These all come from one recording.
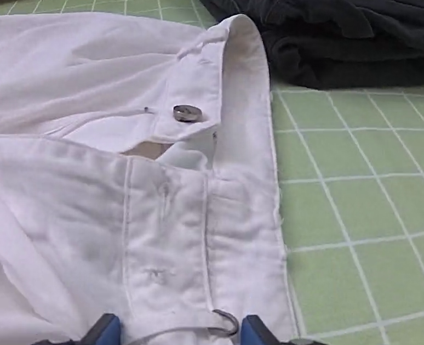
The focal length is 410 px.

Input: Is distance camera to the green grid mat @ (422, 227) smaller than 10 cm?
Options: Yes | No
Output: No
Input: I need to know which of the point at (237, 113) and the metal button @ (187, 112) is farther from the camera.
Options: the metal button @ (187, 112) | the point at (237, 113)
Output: the point at (237, 113)
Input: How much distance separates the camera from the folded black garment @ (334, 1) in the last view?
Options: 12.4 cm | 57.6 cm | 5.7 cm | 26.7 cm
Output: 26.7 cm
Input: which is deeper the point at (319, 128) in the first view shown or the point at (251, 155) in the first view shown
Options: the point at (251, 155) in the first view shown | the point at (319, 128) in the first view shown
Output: the point at (319, 128) in the first view shown
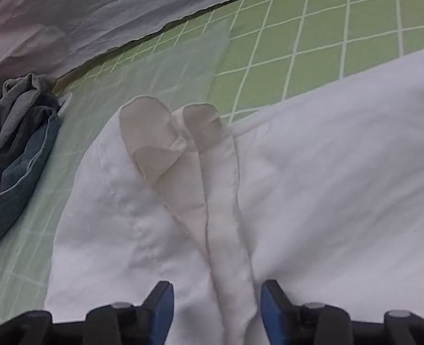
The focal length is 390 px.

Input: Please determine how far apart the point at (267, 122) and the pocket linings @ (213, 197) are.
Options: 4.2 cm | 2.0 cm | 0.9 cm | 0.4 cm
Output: 4.2 cm
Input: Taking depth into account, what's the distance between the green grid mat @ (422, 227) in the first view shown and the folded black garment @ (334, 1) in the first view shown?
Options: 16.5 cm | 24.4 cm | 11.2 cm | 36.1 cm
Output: 16.5 cm
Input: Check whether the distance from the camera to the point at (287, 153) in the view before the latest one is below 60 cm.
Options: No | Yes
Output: Yes
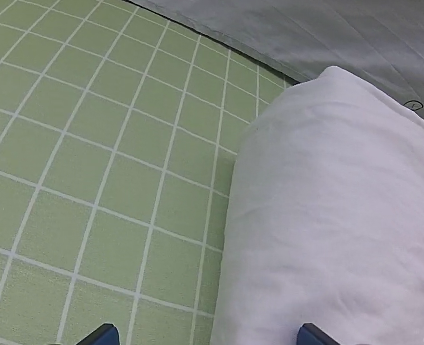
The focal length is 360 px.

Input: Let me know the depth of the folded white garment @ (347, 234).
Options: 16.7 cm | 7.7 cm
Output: 16.7 cm
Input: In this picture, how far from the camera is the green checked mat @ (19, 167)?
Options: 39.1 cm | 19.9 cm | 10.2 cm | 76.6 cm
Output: 19.9 cm
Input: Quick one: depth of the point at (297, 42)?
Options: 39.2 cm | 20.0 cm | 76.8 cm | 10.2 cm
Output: 39.2 cm
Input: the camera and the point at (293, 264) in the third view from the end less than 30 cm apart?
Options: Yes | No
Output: Yes
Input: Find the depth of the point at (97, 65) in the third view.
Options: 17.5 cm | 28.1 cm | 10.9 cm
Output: 28.1 cm
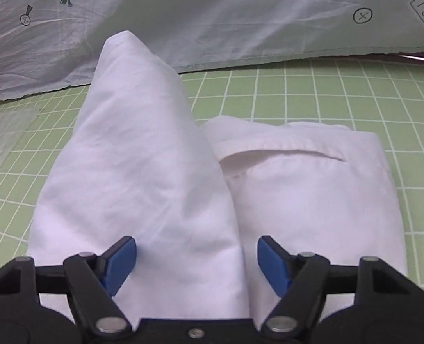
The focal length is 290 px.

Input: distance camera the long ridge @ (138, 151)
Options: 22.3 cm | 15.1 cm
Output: 15.1 cm
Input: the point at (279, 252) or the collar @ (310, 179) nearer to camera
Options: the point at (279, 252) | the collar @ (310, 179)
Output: the point at (279, 252)
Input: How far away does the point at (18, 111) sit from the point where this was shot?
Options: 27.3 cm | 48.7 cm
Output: 48.7 cm
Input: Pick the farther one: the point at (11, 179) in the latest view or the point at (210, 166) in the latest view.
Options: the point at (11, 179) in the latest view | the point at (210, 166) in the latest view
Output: the point at (11, 179) in the latest view
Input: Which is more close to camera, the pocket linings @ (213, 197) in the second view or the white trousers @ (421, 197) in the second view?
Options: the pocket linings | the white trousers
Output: the white trousers
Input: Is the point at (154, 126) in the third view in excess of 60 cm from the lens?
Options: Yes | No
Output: No
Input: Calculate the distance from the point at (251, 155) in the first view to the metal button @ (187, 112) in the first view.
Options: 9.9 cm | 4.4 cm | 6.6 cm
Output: 4.4 cm
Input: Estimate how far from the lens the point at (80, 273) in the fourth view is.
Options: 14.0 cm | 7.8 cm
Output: 7.8 cm
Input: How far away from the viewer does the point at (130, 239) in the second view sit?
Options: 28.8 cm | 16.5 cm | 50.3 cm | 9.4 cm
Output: 16.5 cm
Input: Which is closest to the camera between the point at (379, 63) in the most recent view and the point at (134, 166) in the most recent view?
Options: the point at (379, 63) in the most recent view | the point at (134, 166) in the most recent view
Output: the point at (134, 166) in the most recent view
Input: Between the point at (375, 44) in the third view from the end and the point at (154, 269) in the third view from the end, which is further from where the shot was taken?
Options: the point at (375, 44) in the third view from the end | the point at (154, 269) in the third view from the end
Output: the point at (375, 44) in the third view from the end
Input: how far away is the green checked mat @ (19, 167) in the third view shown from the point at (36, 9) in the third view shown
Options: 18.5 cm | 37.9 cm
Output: 18.5 cm
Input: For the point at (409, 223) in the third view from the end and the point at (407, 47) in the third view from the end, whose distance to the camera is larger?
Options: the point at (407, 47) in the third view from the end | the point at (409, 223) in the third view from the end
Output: the point at (407, 47) in the third view from the end
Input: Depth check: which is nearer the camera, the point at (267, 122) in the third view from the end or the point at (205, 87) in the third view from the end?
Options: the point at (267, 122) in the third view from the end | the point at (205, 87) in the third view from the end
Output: the point at (267, 122) in the third view from the end
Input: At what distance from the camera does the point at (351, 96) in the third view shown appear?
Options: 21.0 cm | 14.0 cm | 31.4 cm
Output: 21.0 cm
